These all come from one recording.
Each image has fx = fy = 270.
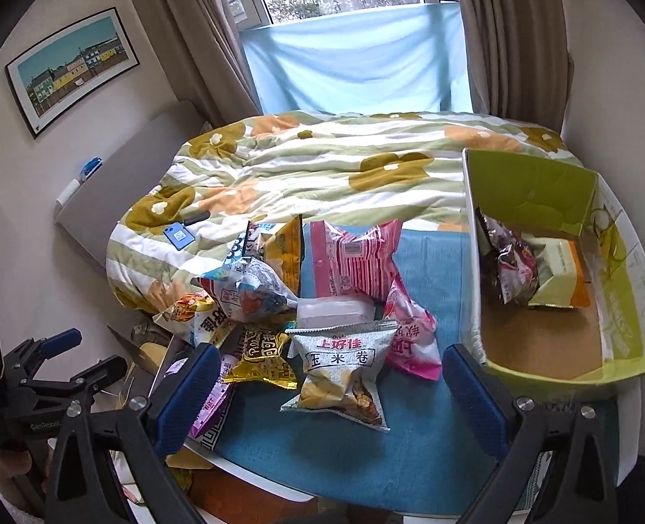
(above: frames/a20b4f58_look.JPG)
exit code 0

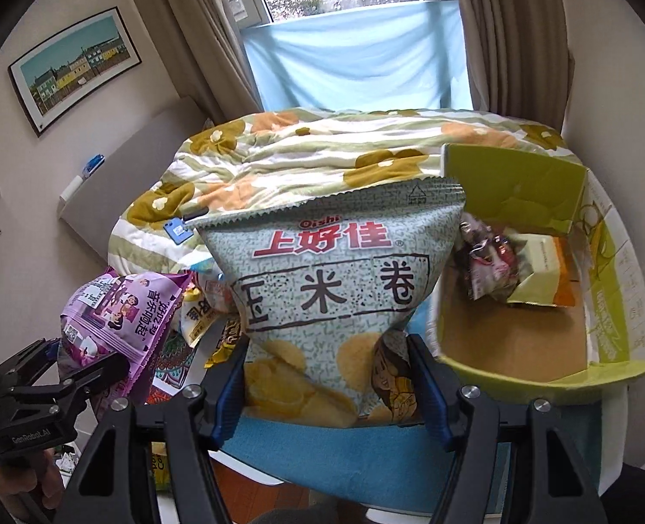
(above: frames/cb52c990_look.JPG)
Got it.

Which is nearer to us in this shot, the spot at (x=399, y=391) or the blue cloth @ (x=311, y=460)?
That's the spot at (x=399, y=391).
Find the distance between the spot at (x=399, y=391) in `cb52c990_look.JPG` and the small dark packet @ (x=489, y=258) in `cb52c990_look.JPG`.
roughly 209 mm
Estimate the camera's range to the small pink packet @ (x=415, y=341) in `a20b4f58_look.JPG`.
The depth is 241 mm.
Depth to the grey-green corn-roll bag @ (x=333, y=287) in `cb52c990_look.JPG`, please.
Approximately 79 mm.
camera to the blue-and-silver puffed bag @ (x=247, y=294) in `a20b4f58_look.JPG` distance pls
It's 271 mm away.
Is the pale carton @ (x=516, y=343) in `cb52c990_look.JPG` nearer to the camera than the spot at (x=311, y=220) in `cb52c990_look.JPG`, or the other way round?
I'd say the spot at (x=311, y=220) in `cb52c990_look.JPG`.
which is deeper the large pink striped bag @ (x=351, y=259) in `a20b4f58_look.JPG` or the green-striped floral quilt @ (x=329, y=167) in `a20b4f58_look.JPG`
The green-striped floral quilt is further away.
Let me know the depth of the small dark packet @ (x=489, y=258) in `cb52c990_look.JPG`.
Estimated at 228 mm.
